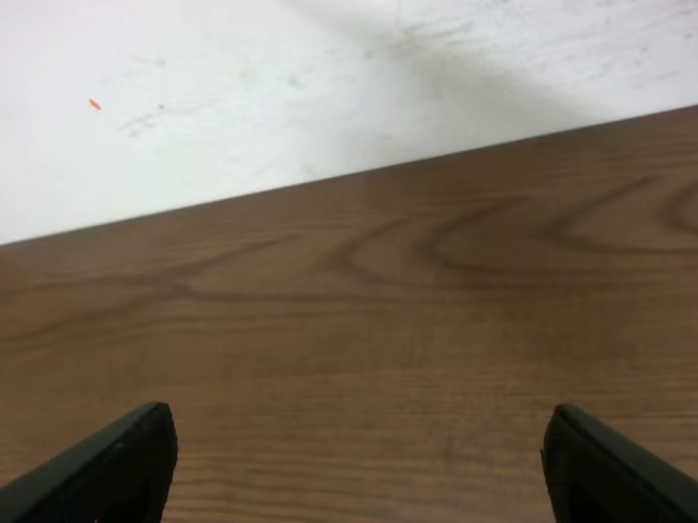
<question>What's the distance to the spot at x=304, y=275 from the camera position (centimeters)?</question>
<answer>47.1 centimeters</answer>
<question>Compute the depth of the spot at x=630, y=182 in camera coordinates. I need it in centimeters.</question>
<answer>40.5 centimeters</answer>
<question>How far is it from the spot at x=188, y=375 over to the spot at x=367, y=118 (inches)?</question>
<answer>11.9 inches</answer>
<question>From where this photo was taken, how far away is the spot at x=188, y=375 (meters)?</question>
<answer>0.466 meters</answer>
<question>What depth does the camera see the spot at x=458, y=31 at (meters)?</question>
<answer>0.352 meters</answer>
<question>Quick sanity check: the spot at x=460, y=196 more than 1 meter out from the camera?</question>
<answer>nope</answer>
